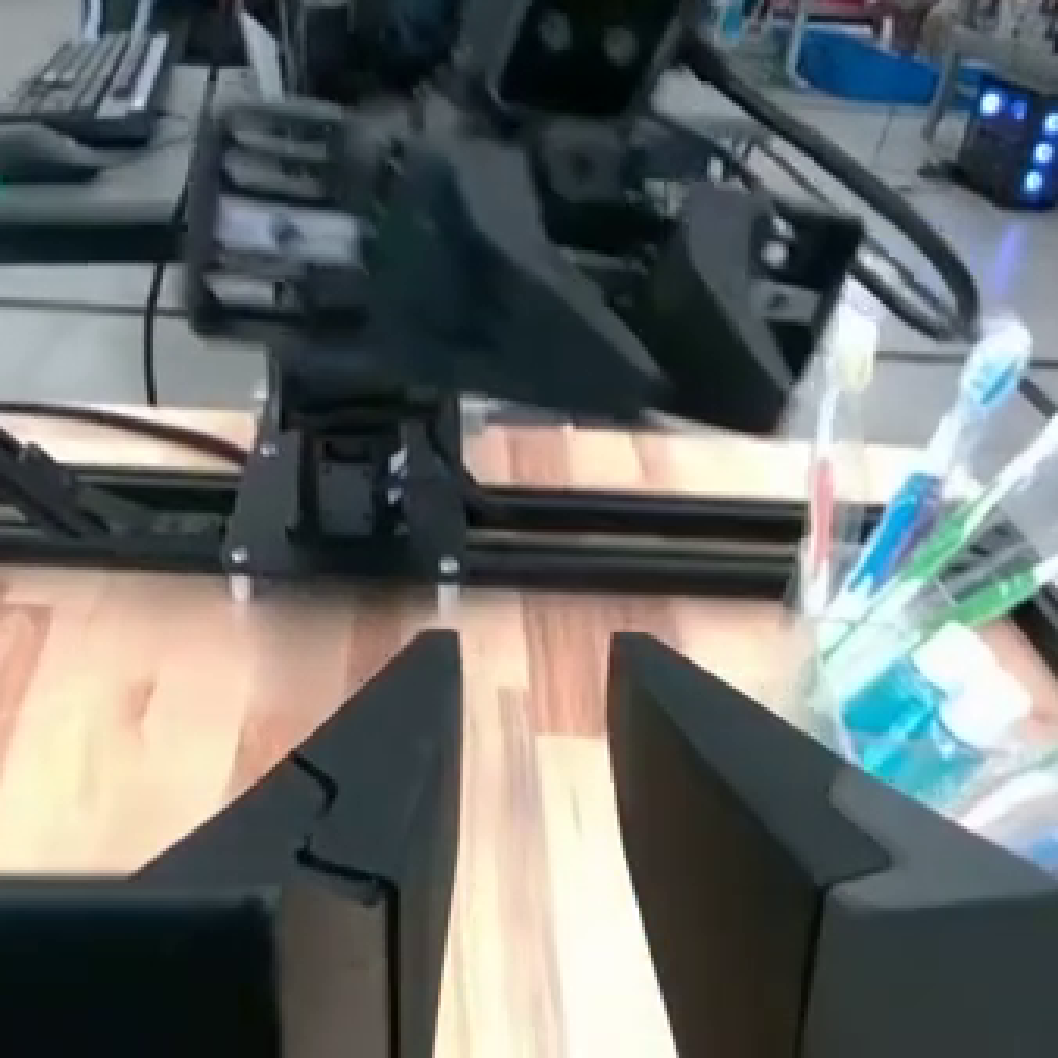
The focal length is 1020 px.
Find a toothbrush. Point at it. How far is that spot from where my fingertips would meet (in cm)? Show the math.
Where the fingertips would meet: pixel (537, 671), depth ≈ 10.9 cm
Toothbrush: pixel (996, 358), depth ≈ 42.2 cm
Forward = object depth − fingertip depth = 42.2 − 10.9 = 31.3 cm
Right of the fingertips ≈ 22.2 cm
Down from the fingertips ≈ -7.7 cm
Straight-line distance = √(forward² + right² + down²) = √(31.3² + 22.2² + (-7.7)²) = 39.1 cm
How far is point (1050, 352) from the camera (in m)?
3.111
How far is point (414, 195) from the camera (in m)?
0.223
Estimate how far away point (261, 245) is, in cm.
23.1
